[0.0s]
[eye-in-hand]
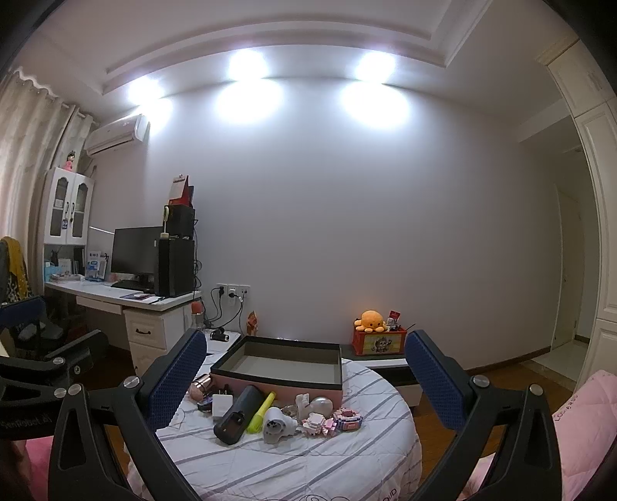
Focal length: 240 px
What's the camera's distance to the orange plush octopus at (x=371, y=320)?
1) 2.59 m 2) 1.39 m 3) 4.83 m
2
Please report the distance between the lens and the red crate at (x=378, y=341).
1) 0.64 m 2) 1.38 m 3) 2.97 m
2
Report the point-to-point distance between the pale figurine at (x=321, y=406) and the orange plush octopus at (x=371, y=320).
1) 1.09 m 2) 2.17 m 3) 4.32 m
1
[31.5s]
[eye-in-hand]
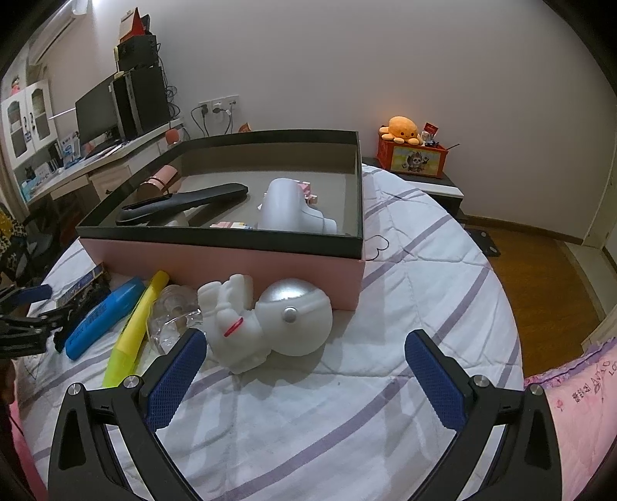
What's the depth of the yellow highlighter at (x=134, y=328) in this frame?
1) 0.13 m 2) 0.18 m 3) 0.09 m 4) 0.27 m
1
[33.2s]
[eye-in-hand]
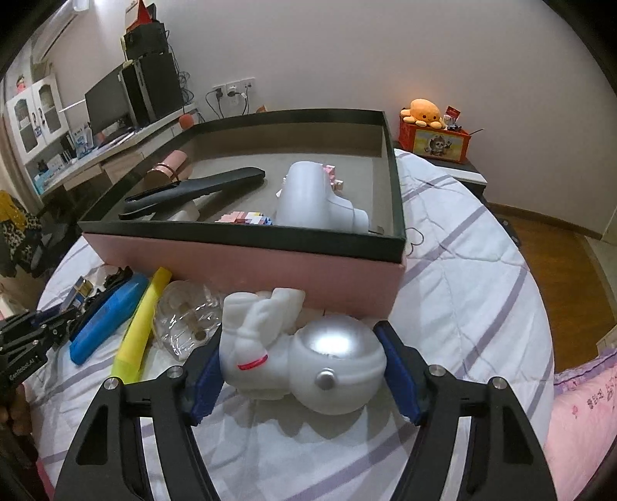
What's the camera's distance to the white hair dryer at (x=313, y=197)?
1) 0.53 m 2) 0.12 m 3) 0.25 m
2
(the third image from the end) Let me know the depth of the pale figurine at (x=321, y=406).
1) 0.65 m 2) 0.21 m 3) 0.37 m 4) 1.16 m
3
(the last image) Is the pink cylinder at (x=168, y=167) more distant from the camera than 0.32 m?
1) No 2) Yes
1
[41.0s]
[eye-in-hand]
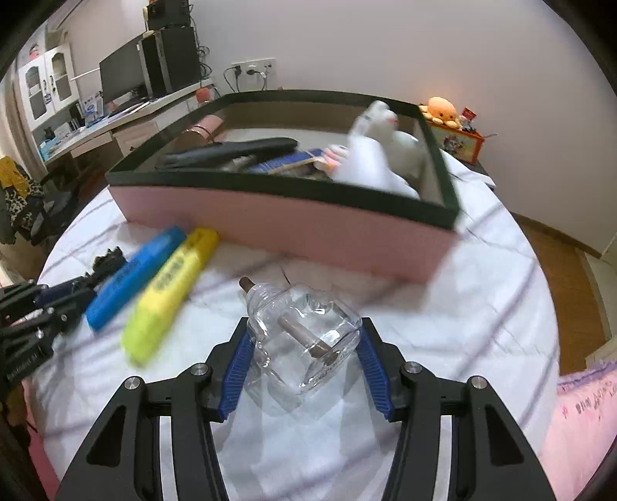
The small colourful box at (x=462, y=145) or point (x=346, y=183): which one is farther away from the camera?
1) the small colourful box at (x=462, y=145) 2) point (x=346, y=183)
1
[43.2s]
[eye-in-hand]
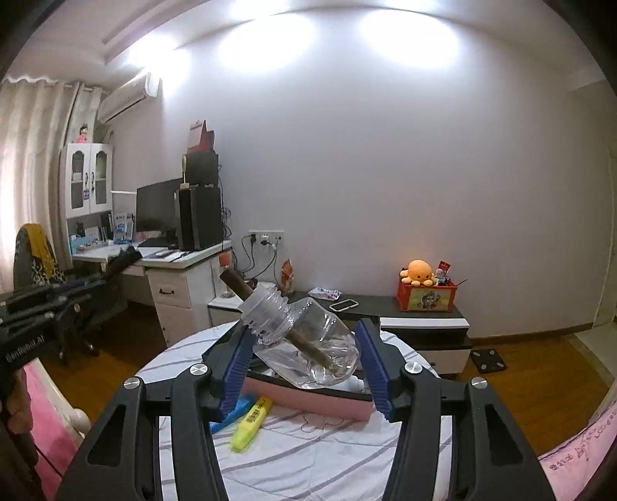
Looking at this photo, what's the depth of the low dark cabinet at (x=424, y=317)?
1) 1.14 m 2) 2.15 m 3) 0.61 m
1
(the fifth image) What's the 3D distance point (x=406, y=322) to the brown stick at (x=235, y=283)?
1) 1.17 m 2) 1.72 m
1
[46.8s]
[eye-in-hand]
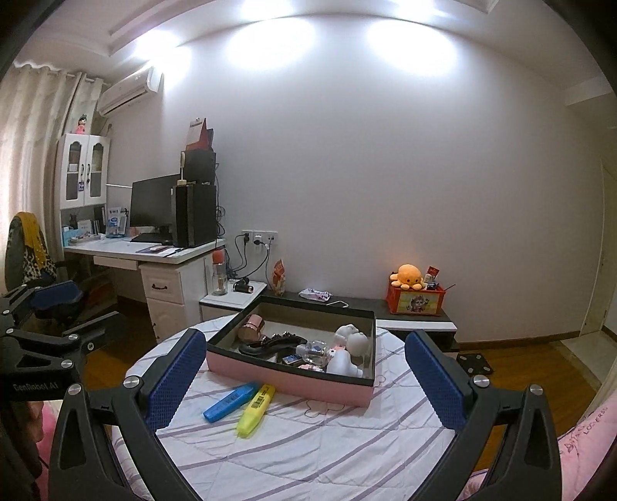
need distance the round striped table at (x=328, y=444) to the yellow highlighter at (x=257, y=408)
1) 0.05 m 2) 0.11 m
2
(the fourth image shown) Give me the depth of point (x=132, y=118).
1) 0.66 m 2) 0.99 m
1
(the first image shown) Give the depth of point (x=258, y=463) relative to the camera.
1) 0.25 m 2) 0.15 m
1
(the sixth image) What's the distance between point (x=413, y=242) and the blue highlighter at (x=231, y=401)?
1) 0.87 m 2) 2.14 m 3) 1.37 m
3
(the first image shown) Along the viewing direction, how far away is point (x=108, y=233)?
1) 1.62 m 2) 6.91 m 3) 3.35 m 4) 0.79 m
1
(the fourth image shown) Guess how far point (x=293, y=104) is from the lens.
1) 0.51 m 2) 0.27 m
2
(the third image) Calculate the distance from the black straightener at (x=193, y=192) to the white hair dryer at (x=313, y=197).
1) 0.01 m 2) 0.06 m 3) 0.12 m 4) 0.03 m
3
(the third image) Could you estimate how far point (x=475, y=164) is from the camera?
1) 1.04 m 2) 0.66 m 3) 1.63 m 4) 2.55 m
1
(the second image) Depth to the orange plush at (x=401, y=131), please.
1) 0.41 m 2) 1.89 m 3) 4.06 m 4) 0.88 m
4
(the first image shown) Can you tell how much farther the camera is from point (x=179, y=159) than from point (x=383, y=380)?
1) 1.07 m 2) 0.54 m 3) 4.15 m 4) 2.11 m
1
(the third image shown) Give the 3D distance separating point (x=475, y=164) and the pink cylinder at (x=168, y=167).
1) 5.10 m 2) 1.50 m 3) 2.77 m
2
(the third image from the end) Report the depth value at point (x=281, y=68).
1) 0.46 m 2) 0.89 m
2
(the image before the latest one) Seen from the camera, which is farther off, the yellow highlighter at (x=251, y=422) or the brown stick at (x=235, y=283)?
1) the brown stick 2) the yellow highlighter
2
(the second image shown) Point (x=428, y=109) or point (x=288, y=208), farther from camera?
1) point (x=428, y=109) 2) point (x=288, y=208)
1
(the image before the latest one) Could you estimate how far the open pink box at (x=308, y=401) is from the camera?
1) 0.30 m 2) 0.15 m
1
